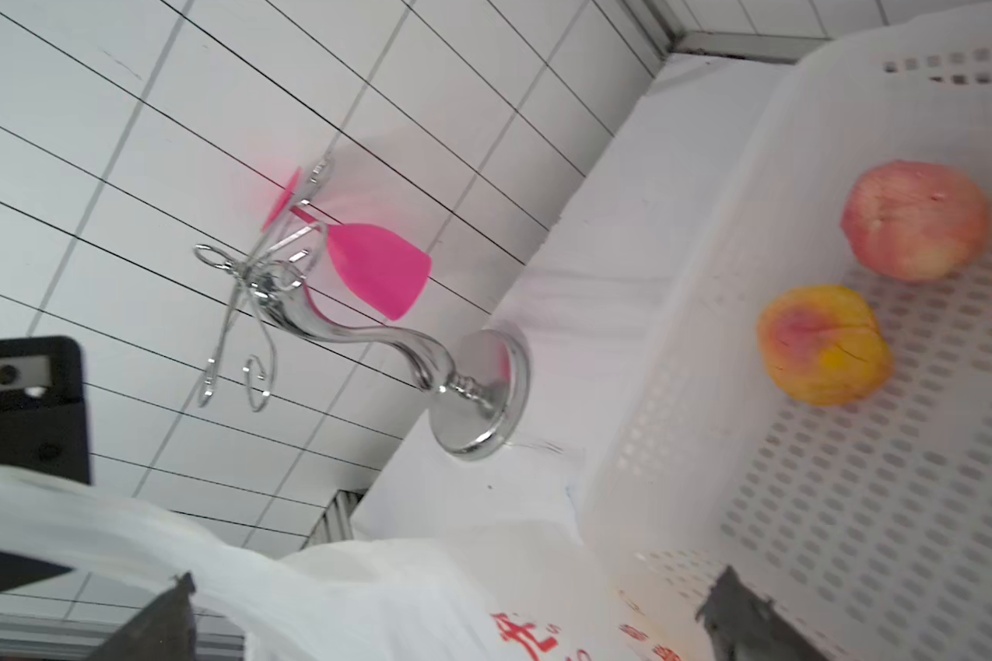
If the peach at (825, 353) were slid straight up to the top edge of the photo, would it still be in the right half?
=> yes
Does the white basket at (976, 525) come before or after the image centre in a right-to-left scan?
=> before
